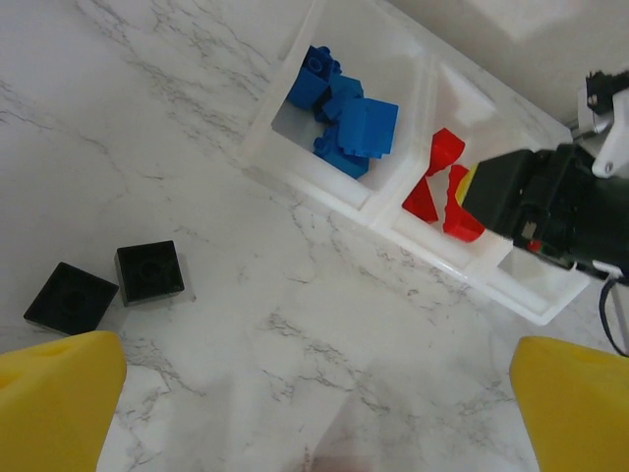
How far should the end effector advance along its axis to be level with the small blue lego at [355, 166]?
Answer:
9.5 inches
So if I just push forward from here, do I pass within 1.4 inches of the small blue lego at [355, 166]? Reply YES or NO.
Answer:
NO
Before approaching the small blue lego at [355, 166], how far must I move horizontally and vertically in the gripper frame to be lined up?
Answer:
1.2 inches right; 1.4 inches down
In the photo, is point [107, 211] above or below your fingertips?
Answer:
above
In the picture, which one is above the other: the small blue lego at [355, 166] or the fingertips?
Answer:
the small blue lego at [355, 166]
